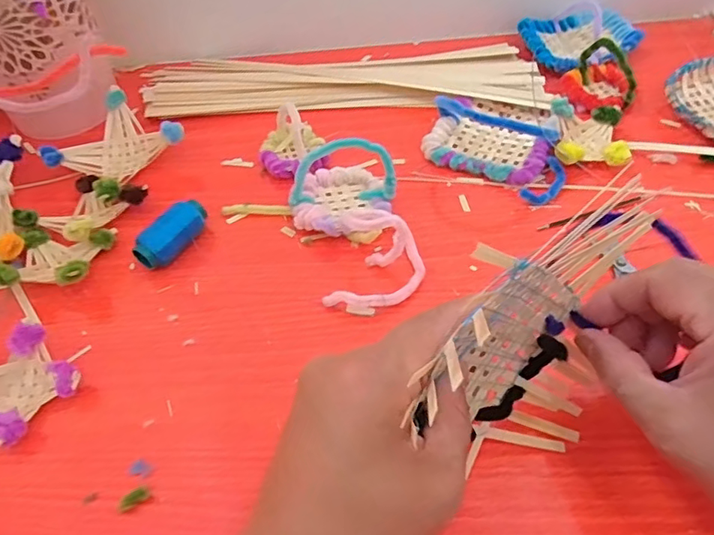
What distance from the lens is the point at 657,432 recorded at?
210 mm

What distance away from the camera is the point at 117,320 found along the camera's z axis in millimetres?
349

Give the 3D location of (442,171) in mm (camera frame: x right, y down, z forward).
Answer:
(66, -74, 413)

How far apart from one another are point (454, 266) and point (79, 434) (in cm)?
24.6

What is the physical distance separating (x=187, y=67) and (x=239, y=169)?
0.560 ft

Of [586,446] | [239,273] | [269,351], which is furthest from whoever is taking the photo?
[239,273]

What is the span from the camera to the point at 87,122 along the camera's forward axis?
0.489 m

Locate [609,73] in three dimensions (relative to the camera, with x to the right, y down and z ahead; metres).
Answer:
(0.221, -0.171, 0.469)

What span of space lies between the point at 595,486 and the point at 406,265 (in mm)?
166

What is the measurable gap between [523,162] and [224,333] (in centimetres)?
25.1

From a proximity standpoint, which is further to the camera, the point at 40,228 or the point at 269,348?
the point at 40,228

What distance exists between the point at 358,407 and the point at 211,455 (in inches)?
5.55

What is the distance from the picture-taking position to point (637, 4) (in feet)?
1.883

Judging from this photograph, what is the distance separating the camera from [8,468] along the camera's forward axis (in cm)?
29.1

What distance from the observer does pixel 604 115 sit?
1.360ft

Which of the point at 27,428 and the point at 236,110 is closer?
the point at 27,428

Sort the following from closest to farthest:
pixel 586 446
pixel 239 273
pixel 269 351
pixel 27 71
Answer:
pixel 586 446 < pixel 269 351 < pixel 239 273 < pixel 27 71

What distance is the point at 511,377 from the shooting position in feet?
0.862

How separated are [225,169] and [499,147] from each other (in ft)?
0.723

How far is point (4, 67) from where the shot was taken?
16.08 inches

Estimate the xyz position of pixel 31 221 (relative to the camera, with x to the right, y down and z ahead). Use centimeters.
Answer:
(-22.9, -3.2, 37.6)

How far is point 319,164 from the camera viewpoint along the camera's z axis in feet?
1.373

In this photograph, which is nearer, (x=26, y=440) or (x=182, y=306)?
(x=26, y=440)
